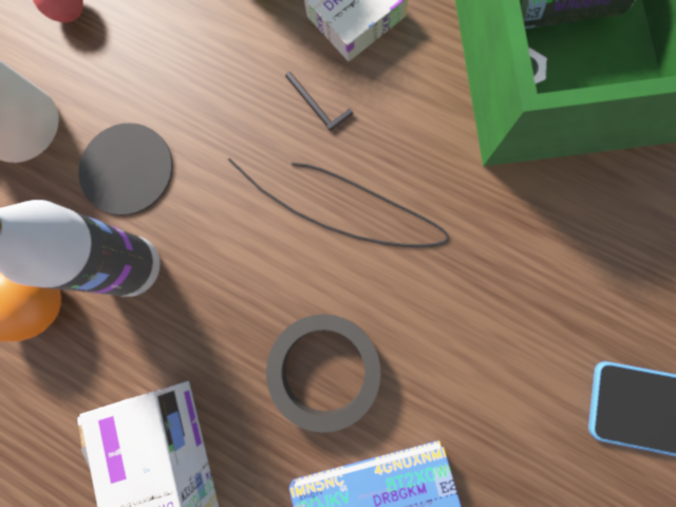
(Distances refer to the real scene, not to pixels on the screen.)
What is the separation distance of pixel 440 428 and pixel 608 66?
0.40 metres

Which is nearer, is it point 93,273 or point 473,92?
point 93,273

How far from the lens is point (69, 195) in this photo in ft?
1.57

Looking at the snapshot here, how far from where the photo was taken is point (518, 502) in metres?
0.41

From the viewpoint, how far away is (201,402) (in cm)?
43.8

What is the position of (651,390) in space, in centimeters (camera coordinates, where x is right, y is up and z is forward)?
(28.1, -12.3, 40.7)

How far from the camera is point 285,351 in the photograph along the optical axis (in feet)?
1.37

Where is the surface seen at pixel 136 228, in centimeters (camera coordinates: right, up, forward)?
(-20.8, 2.6, 46.9)

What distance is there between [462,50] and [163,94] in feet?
1.06

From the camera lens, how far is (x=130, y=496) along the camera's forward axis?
1.174 ft

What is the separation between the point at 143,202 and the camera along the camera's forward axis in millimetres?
469

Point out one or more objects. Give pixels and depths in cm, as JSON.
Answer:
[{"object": "coaster", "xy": [126, 169], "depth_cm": 47.5}, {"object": "hex key", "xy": [316, 107], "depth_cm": 47.0}]

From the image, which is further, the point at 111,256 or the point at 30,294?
the point at 30,294

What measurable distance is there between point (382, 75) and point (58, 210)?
0.33m

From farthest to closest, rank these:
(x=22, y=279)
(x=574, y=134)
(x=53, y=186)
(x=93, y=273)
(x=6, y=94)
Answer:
(x=53, y=186), (x=6, y=94), (x=574, y=134), (x=93, y=273), (x=22, y=279)

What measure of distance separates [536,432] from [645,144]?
297 millimetres

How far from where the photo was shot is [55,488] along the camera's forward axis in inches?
17.09

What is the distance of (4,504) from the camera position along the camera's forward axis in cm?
43.5
